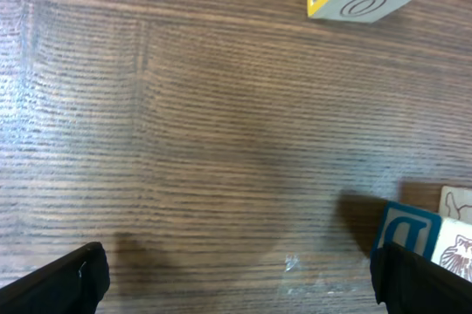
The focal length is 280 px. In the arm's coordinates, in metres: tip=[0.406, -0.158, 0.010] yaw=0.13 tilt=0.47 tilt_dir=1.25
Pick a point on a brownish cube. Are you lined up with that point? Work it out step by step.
Brownish cube: at (466, 251)
Spot straight below the gripper: (230, 238)
Error right in the image: about 0.084 m
Error up in the image: about -0.001 m
Image right, in the arm's axes = (cos(yaw), sin(yaw)) = (cos(0.13), sin(0.13)) = (0.992, 0.130)
Image up, in the arm's axes = (-sin(yaw), cos(yaw)) = (-0.130, 0.992)
Move = error right * image right + error up * image up = 0.084 * (0.992, 0.130) + (-0.001) * (-0.130, 0.992) = (0.083, 0.010) m
Target = tip + move = (0.406, -0.158) + (0.083, 0.010) = (0.489, -0.148) m
Distance to move = sqrt(0.083^2 + 0.010^2) = 0.084 m
Lined up (within 0.02 m)? 0.084 >= 0.02, so no
